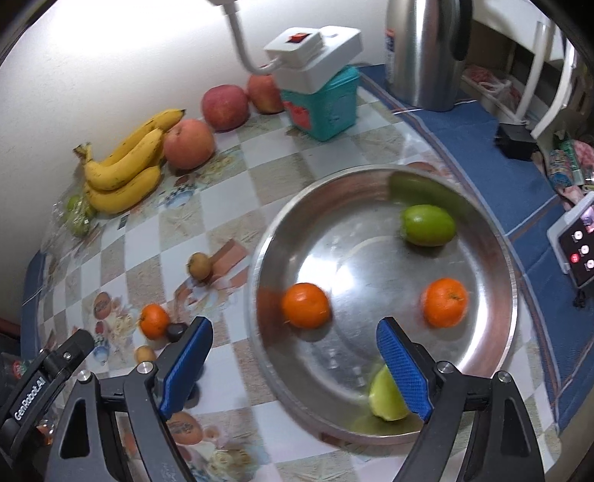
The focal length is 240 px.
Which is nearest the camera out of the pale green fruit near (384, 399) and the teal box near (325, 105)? pale green fruit
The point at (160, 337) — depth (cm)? 19.1
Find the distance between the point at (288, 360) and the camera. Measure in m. 0.165
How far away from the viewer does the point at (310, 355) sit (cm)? 17.7
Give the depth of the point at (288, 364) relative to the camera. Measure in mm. 162
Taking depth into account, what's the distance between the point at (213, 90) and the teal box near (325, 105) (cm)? 18.7
